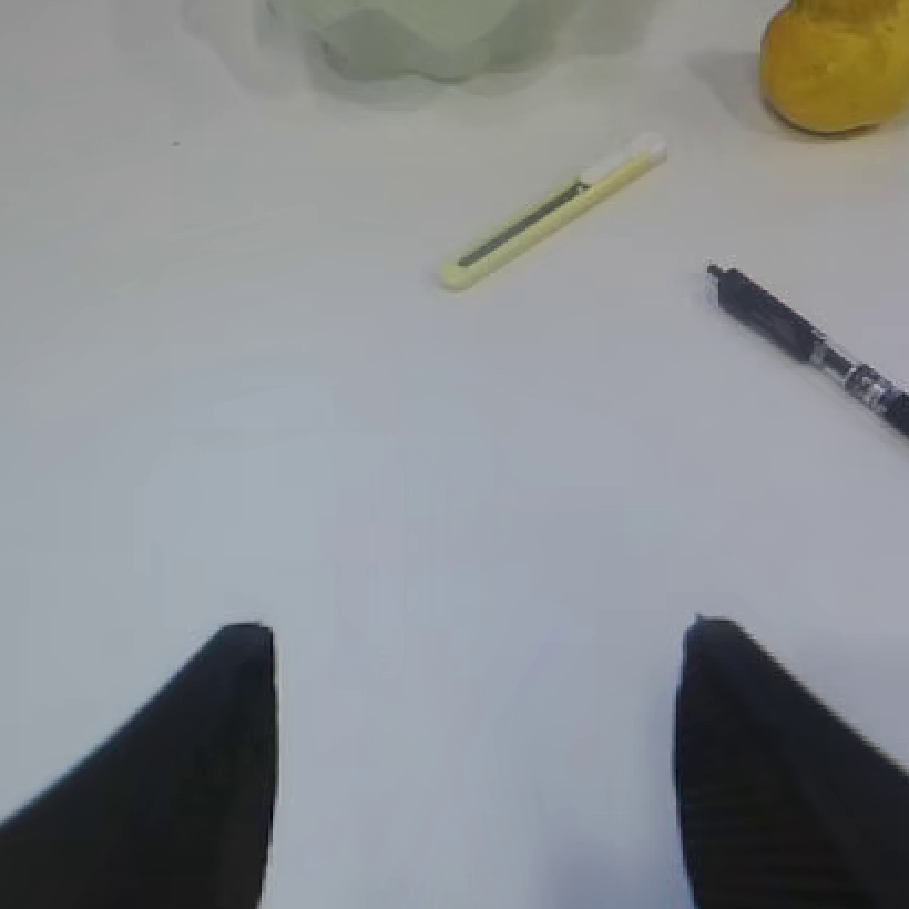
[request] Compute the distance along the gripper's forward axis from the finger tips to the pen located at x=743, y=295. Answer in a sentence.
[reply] Along where the gripper points, the separation between its tips and the pen located at x=743, y=295 is 0.326 m.
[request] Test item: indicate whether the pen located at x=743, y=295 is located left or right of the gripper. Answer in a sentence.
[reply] Measured against the claw, the pen located at x=743, y=295 lies right.
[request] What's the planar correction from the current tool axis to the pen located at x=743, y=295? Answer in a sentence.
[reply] To line the gripper up with the pen located at x=743, y=295 in its own frame, it should move 0.111 m to the right and 0.040 m down.
